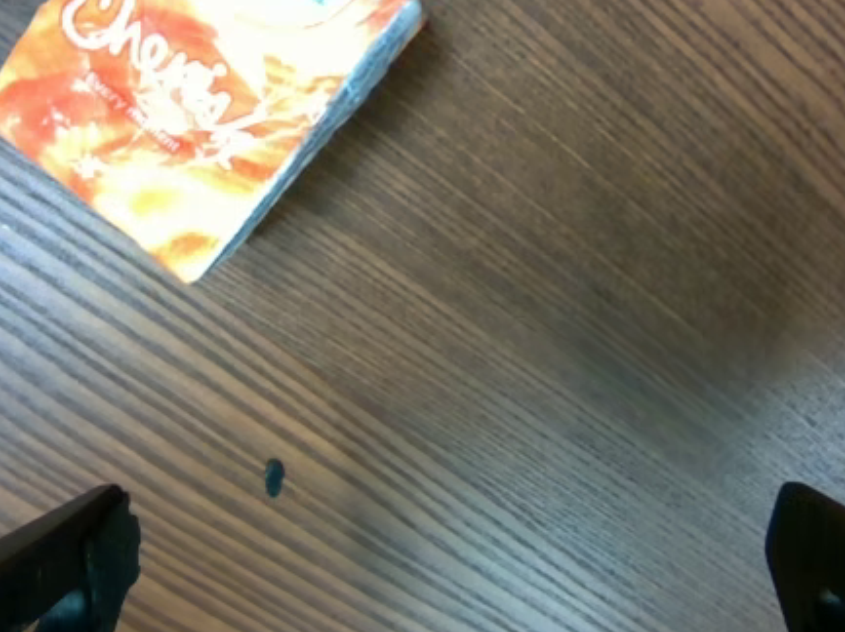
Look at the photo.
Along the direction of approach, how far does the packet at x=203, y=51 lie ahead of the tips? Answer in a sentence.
The packet lies ahead of the gripper tips, along the gripper axis, by 5.3 cm.

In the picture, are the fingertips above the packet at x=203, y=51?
No.

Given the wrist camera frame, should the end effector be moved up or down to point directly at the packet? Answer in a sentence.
In the camera picture, the jaws need to travel toward the packet by going up.

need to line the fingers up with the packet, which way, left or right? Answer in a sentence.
Aligning the TCP with the packet requires a shift to the left.

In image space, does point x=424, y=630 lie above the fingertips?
No.

